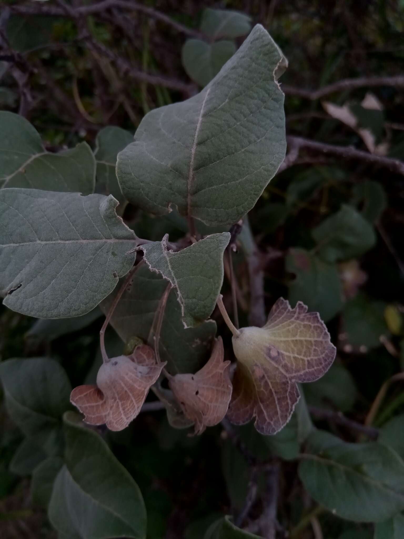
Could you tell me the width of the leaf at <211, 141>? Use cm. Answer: roughly 4.0 cm
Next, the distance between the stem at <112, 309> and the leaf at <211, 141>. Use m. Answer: The distance is about 0.063 m.
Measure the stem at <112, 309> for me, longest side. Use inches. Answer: About 1.4 in.
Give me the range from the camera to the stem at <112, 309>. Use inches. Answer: Somewhere near 7.3 in.
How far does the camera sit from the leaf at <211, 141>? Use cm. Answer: 18.0 cm.
